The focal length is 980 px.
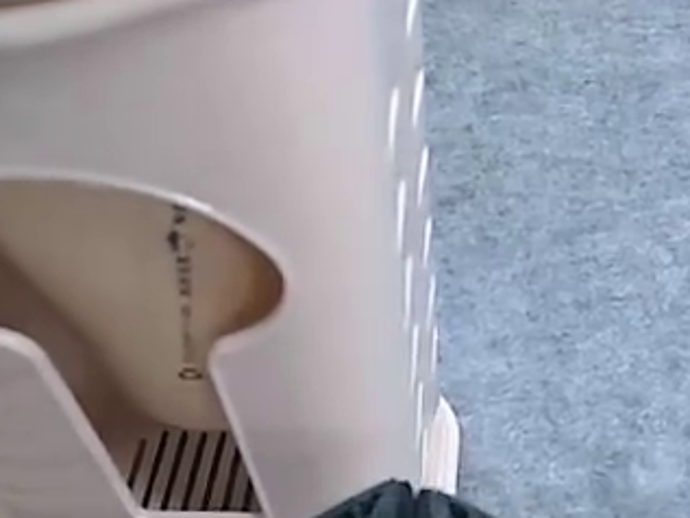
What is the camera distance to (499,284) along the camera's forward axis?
271 millimetres

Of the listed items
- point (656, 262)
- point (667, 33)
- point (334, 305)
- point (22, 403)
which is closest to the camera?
point (334, 305)

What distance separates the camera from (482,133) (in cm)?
31.8

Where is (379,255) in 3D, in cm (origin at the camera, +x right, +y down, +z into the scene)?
(0.4, 0.0, 12.6)

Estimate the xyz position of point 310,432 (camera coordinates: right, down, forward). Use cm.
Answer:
(-0.5, 2.5, 14.5)

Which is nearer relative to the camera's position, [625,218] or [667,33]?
[625,218]

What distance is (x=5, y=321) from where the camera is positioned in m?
0.14

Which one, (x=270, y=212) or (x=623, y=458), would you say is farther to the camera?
(x=623, y=458)

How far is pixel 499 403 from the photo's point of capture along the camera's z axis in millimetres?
242

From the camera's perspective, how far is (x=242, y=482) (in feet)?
0.54

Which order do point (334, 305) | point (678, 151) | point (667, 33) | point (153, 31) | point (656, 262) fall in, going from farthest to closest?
point (667, 33) → point (678, 151) → point (656, 262) → point (334, 305) → point (153, 31)

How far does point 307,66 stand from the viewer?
0.328 feet

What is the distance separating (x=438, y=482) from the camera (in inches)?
8.65

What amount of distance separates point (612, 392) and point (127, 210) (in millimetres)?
155

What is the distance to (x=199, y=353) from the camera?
5.60 inches

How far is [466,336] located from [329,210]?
0.15 m

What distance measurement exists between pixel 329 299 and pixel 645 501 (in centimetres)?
12.7

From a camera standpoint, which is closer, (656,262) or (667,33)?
(656,262)

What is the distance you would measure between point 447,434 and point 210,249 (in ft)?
0.40

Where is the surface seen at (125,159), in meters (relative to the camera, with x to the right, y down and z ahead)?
(-0.022, -0.010, 0.107)

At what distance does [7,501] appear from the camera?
17.0 centimetres

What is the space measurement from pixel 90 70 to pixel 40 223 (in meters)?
0.04

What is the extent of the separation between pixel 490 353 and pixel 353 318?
0.430 ft
